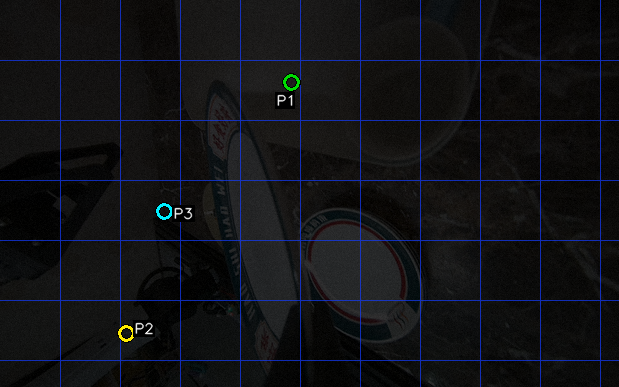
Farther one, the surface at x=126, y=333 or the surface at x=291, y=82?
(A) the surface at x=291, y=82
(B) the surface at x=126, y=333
(B) the surface at x=126, y=333
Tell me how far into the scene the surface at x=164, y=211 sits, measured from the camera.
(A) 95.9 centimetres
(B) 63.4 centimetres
(B) 63.4 centimetres
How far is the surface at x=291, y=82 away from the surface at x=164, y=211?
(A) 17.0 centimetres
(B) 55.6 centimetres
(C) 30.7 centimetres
(B) 55.6 centimetres
